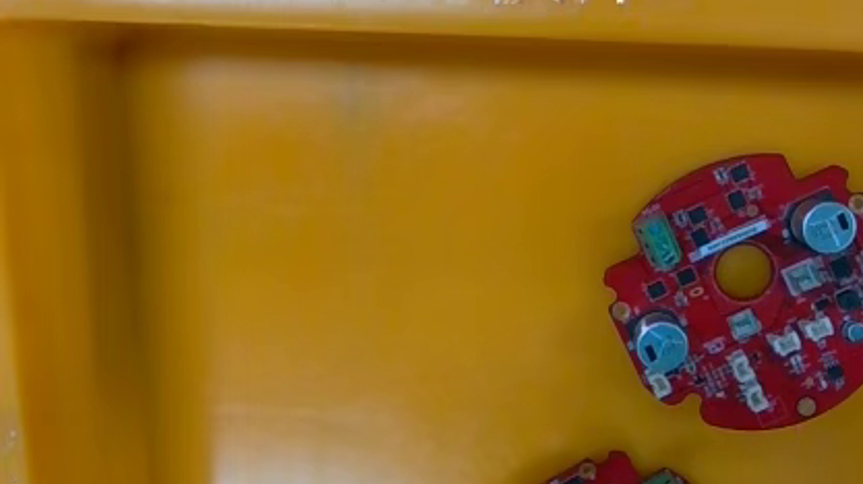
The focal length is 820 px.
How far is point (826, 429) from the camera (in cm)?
28.6
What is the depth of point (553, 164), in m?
0.270
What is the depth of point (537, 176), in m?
0.271
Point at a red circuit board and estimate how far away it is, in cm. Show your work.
Position in the image: (816, 331)
Endpoints: (696, 171), (817, 414)
Size in the image = √((817 - 696)² + (414 - 171)²) = 271 px
Actual size ≈ 9.1 cm
Depth = focal length · actual size / size in the image = 820 · 9.1 / 271 = 27.5 cm
